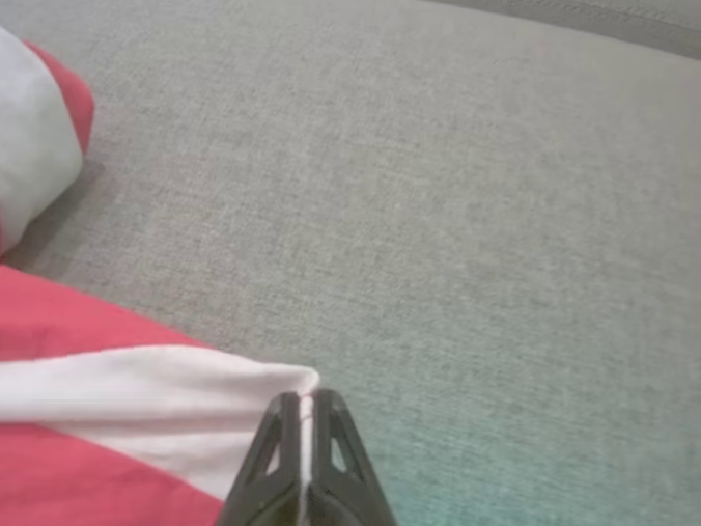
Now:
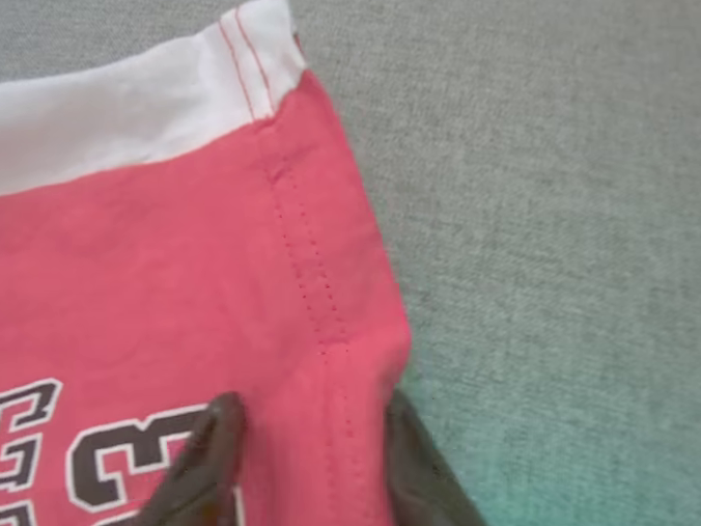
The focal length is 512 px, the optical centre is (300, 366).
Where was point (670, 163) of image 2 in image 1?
[550, 109]
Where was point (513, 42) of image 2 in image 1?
[458, 51]
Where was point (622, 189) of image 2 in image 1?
[525, 116]
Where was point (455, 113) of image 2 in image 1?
[427, 76]
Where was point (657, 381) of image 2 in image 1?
[551, 193]
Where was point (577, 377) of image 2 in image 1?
[507, 188]
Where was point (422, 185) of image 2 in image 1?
[411, 102]
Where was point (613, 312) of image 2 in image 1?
[524, 164]
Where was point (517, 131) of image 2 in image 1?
[464, 87]
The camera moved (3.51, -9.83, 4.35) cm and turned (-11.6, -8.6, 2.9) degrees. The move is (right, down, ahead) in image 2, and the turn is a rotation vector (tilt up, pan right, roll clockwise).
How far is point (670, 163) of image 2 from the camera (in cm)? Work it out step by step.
In image 1: (550, 109)
Lens distortion: too large to triangulate
Estimated depth ~ 11.7 cm
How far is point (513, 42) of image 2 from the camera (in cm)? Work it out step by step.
In image 1: (458, 51)
Lens distortion: small
With the camera's turn undone = (458, 51) rotated by (11.6, 8.6, -2.9) degrees = (561, -157)
Shift in y = -157 - 42 = -199 px
Pixels from centre = -157 - 366 = -523 px
Depth = (focal length * move down - pixels from centre * move ahead) / shift = (512 * (-9.83) - (-523) * 4.35) / (-199) = (-5032.96 - (-2275.05)) / (-199) = -2757.91 / (-199) = 13.9 cm
